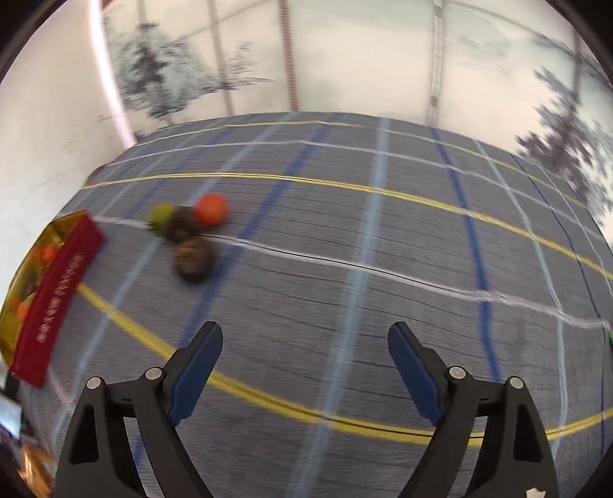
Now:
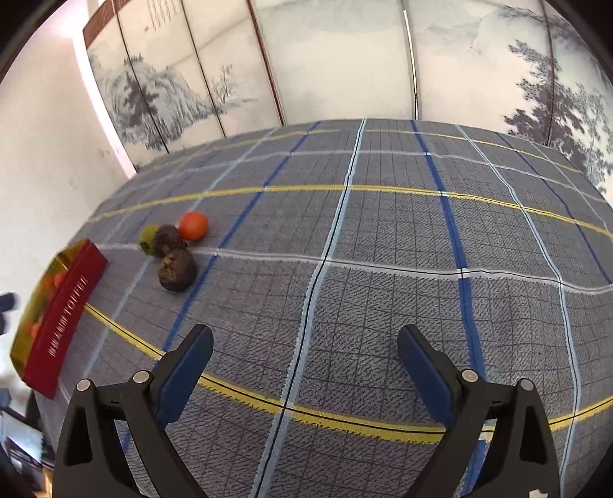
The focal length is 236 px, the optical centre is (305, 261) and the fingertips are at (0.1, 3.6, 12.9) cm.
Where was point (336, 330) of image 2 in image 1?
[378, 344]
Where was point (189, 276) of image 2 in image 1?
[208, 266]
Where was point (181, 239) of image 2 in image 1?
[196, 223]
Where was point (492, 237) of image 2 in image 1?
[507, 262]
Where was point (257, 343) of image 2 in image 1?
[290, 349]
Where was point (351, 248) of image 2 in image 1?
[383, 257]
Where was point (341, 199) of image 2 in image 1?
[371, 202]
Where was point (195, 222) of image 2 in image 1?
[215, 207]
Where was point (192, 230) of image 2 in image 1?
[211, 215]
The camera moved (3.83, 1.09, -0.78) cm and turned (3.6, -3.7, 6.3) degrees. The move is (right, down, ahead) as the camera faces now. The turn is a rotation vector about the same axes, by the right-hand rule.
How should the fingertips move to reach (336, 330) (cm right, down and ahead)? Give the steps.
Same point in image 1: (378, 344)
Lens distortion: small
Corrected for the turn = (378, 344) rotated by (-3.6, 3.7, -6.3) degrees = (407, 353)
Disparity in x = 407 - 336 = 71 px
Pixels from centre = 407 - 305 = 102 px
Depth = (focal length * move right - pixels from centre * move ahead) / disparity = (236 * 3.83 - 102 * (-0.78)) / 71 = (903.88 - (-79.56)) / 71 = 983.44 / 71 = 13.9 cm
Right of the camera ≈ 1.9 cm
Down from the camera ≈ 4.3 cm
Offset = (right, down, depth) - fingertips = (1.9, 4.3, 13.9) - (0.1, 3.6, 12.9) = (1.8, 0.7, 1.0) cm
Between the fingers? maybe
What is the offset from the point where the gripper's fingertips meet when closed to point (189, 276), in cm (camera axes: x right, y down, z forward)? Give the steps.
Same point in image 1: (208, 266)
Lens distortion: too large to triangulate
Estimated depth ≈ 18.6 cm
Right of the camera ≈ -10.0 cm
Down from the camera ≈ 1.3 cm
Offset = (right, down, depth) - fingertips = (-10.0, 1.3, 18.6) - (0.1, 3.6, 12.9) = (-10.1, -2.3, 5.7) cm
Between the fingers? no
